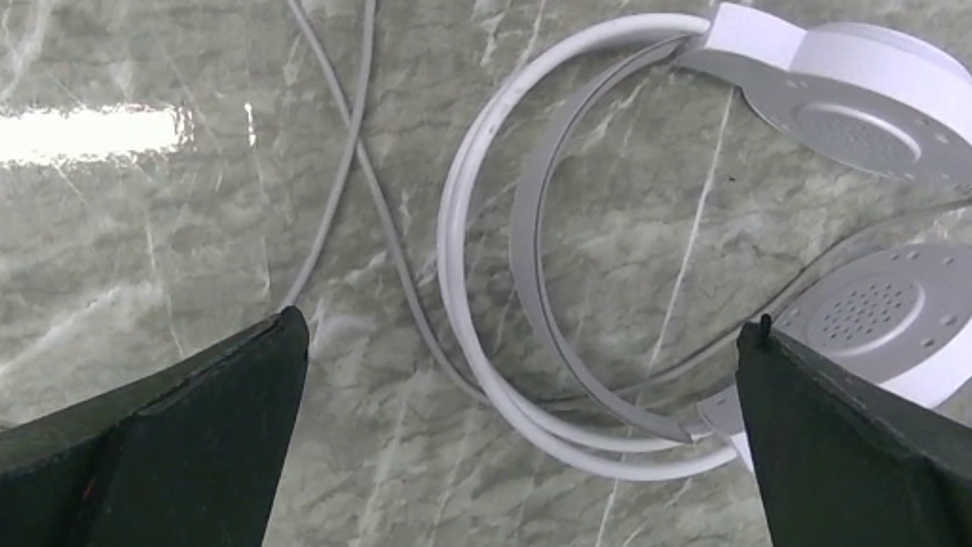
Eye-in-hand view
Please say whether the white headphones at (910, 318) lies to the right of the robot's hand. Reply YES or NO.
YES

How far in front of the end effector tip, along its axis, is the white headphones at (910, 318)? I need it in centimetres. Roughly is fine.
roughly 8 cm

